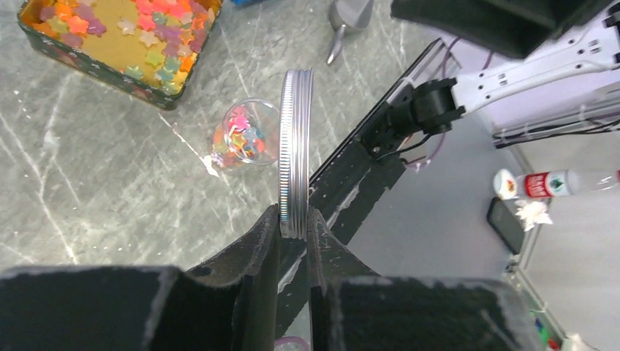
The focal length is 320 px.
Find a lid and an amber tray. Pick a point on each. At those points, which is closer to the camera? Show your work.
Lid: at (295, 102), depth ~ 12.6 cm
Amber tray: at (132, 42), depth ~ 41.2 cm
Compare the depths: 12.6 < 41.2
Closer to the camera: lid
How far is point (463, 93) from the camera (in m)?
0.48
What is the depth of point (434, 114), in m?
0.51
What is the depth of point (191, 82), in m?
0.45
